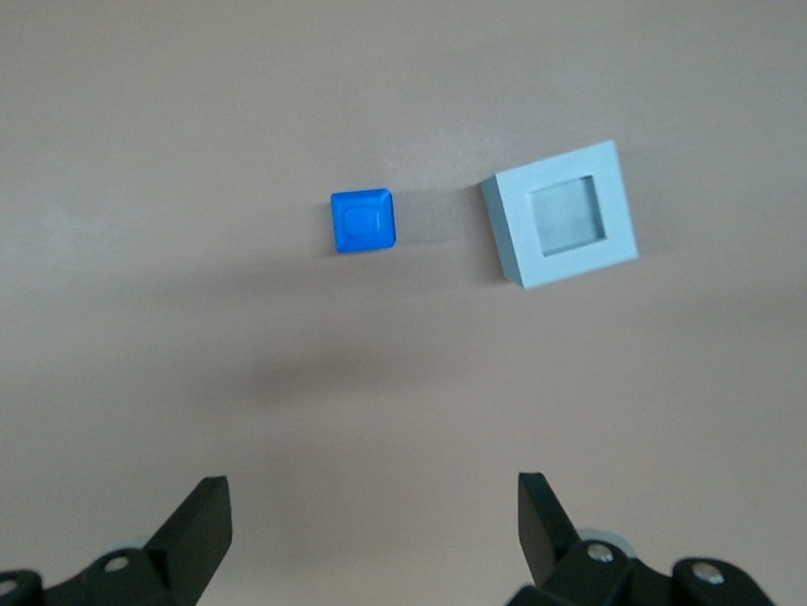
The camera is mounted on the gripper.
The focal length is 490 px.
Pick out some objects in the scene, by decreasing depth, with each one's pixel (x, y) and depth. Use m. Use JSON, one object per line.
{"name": "light blue square block", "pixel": [559, 217], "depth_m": 0.370}
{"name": "small blue cube", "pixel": [362, 220], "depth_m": 0.364}

